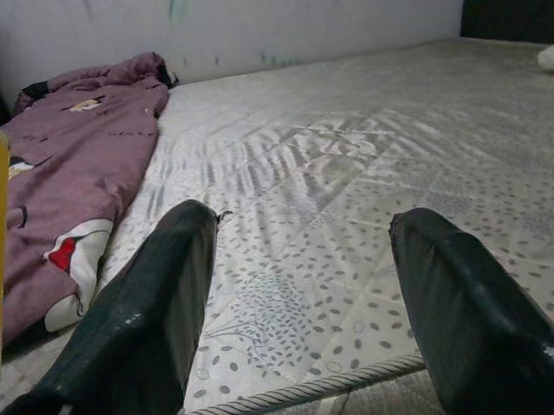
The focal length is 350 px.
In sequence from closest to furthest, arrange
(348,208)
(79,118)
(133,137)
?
(348,208) < (133,137) < (79,118)

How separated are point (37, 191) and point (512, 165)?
680 mm

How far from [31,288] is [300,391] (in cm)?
27.0

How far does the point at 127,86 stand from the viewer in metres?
1.23

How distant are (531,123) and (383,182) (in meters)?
0.33

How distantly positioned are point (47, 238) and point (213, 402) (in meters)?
0.28

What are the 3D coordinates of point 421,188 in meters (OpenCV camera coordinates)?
(0.185, -0.020, 0.452)

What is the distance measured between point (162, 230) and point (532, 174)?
51.1cm

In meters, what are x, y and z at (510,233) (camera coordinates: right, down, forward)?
(0.233, 0.030, 0.353)

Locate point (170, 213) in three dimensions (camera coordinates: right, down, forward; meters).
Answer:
(-0.027, 0.003, 0.087)

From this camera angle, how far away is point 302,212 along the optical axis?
439 millimetres

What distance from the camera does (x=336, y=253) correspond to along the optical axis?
36.0cm

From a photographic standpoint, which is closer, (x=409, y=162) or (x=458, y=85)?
(x=409, y=162)

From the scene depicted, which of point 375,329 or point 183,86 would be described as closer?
point 375,329

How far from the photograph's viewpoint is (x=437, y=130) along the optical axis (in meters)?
0.62

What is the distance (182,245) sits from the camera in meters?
0.07

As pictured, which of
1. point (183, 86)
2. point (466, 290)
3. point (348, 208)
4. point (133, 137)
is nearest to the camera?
point (466, 290)

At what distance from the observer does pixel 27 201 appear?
1.625ft

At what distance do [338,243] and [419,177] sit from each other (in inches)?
7.20

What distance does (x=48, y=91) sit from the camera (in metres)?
1.24

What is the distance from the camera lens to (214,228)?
100 mm

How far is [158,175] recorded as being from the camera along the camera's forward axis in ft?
1.99

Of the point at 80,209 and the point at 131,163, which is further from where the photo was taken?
the point at 131,163
